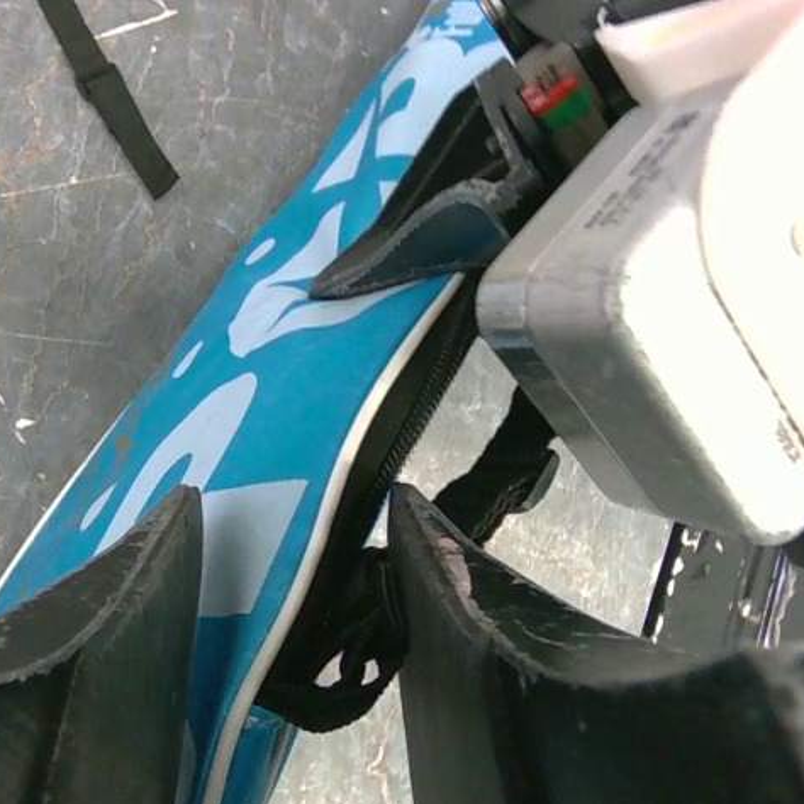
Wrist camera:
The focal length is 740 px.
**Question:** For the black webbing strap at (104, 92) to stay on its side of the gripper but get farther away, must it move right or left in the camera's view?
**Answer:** left

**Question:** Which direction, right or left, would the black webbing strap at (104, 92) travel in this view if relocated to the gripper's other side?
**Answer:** right

